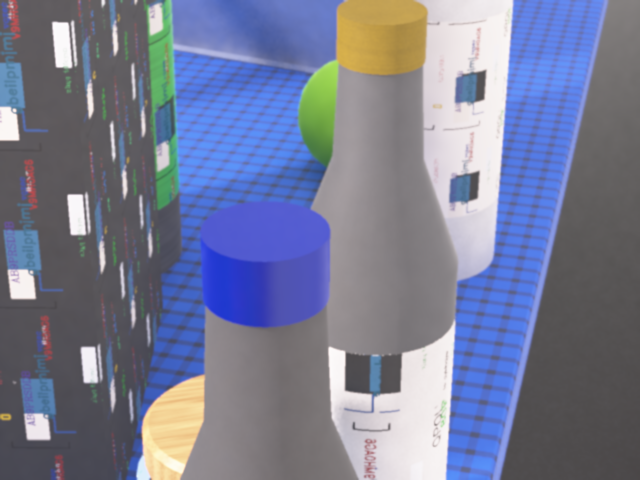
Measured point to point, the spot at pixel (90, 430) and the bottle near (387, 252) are 6.0 in apart.
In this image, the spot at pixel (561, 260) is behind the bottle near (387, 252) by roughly 72.3 in.
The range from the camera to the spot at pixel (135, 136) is 24.6 in.
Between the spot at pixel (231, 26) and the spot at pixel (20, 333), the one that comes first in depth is the spot at pixel (20, 333).
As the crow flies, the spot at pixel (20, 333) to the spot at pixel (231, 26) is 21.1 in.
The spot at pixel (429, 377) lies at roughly 19.7 in from the camera.
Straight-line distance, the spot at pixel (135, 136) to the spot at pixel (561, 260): 69.1 in.
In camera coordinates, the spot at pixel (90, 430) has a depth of 21.5 in.
